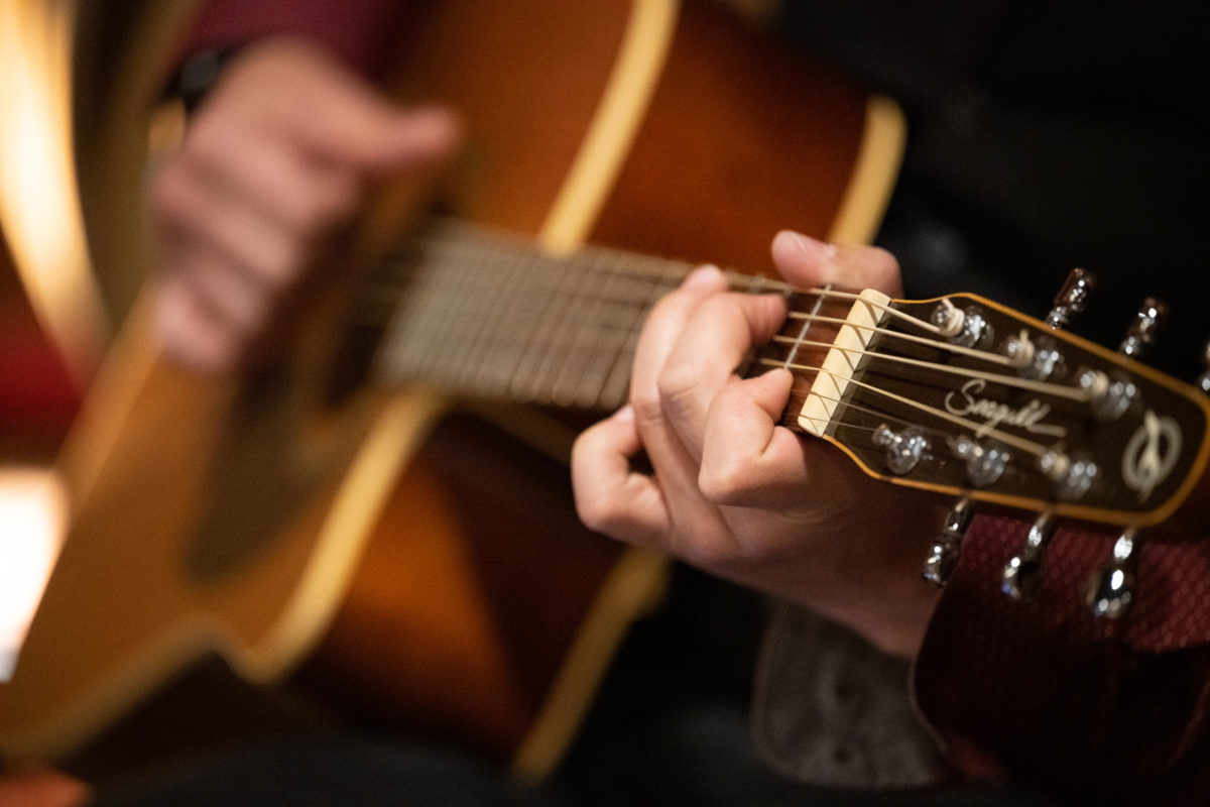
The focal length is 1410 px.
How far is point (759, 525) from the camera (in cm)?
51.1
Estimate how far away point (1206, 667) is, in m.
0.477
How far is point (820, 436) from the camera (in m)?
0.471
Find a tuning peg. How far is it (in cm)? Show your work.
Pixel: (1114, 580)
Edge pixels: (1099, 616), (1133, 529)
Span in the image = sqrt((1133 - 1099)**2 + (616 - 529)**2) = 93 px
Actual span ~ 2.8 cm
Depth = focal length * actual span / span in the image = 1410 * 2.8 / 93 = 42.5 cm
